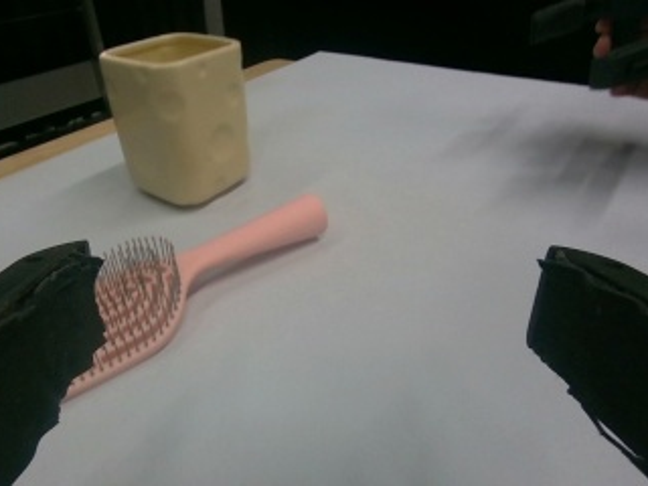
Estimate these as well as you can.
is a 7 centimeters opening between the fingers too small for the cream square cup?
yes
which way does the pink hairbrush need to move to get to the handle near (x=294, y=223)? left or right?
right
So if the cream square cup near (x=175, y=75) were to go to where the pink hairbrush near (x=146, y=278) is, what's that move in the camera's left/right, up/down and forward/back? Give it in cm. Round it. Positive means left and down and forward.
(1, 13, -3)
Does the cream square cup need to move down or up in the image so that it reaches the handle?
down
